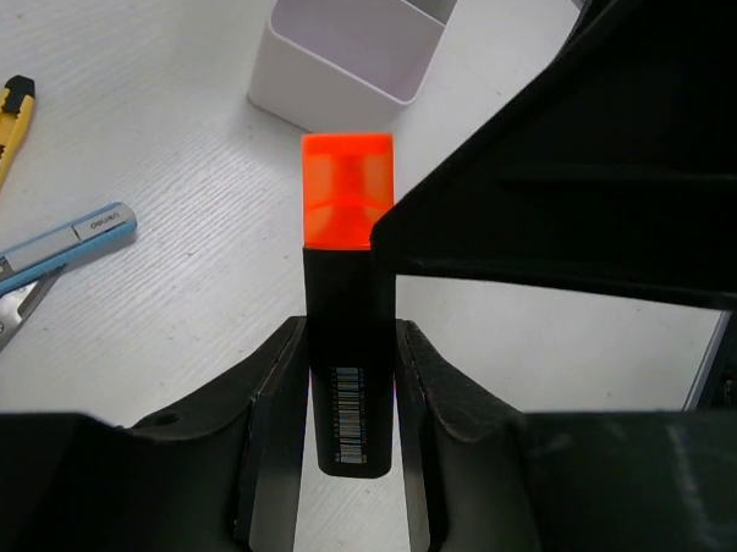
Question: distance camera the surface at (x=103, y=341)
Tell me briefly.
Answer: Depth: 25.1 cm.

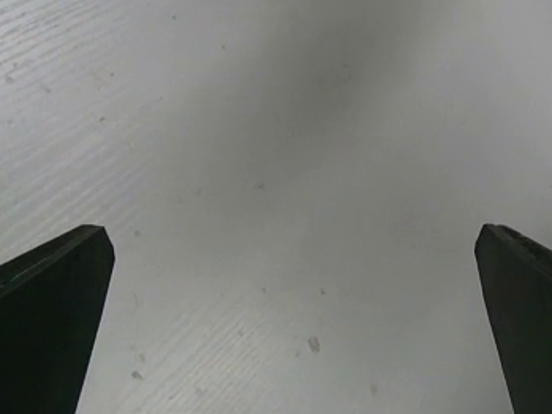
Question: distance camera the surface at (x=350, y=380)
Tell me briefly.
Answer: Depth: 32.2 cm.

